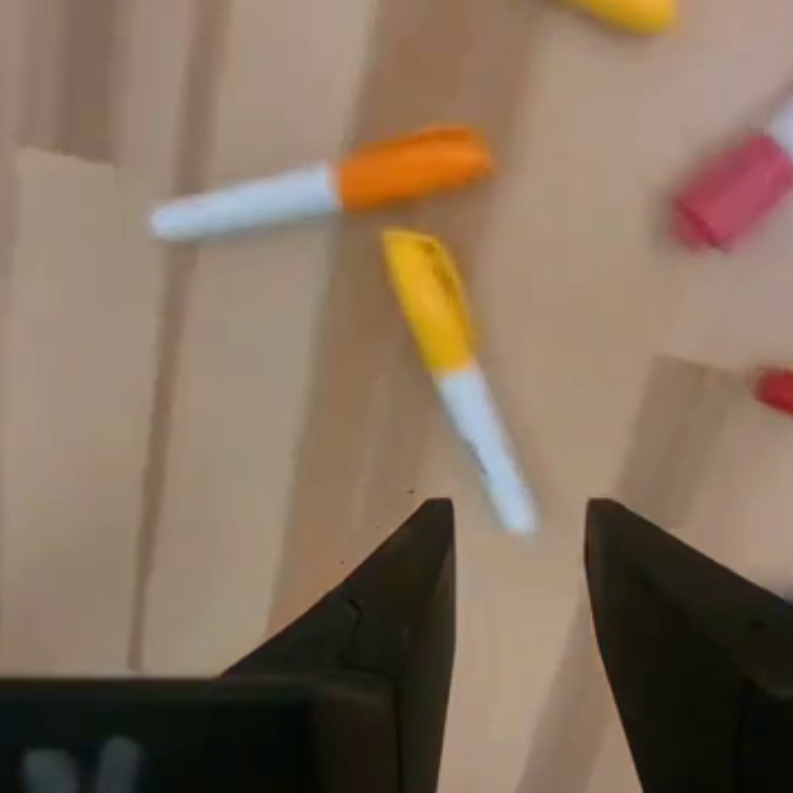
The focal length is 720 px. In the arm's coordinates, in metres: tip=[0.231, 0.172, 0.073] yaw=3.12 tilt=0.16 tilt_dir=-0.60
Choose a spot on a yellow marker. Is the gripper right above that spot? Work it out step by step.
Yellow marker: at (454, 377)
Going straight down, the gripper lands at: (533, 391)
Gap right in the image ≈ -0.019 m
Gap up in the image ≈ 0.004 m
Image right, in the arm's axes = (cos(yaw), sin(yaw)) = (cos(3.12), sin(3.12)) = (-1.000, 0.022)
Image up, in the arm's axes = (-sin(yaw), cos(yaw)) = (-0.022, -1.000)
Move = gap right · image right + gap up · image up = -0.019 · (-1.000, 0.022) + 0.004 · (-0.022, -1.000) = (0.019, -0.004) m
Goal = tip + move = (0.231, 0.172) + (0.019, -0.004) = (0.250, 0.168) m
Distance to move = √(0.019² + (-0.004)²) = 0.019 m
Lined up (within 0.02 m)? 0.019 < 0.02, so yes
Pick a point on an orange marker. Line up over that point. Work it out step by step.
Orange marker: at (322, 188)
Going straight down, the gripper lands at: (533, 391)
Gap right in the image ≈ -0.052 m
Gap up in the image ≈ 0.050 m
Image right, in the arm's axes = (cos(yaw), sin(yaw)) = (cos(3.12), sin(3.12)) = (-1.000, 0.022)
Image up, in the arm's axes = (-sin(yaw), cos(yaw)) = (-0.022, -1.000)
Move = gap right · image right + gap up · image up = -0.052 · (-1.000, 0.022) + 0.050 · (-0.022, -1.000) = (0.051, -0.051) m
Goal = tip + move = (0.231, 0.172) + (0.051, -0.051) = (0.282, 0.121) m
Distance to move = √(0.051² + (-0.051)²) = 0.072 m
Already lined up (within 0.02 m)? 0.072 ≥ 0.02, so no
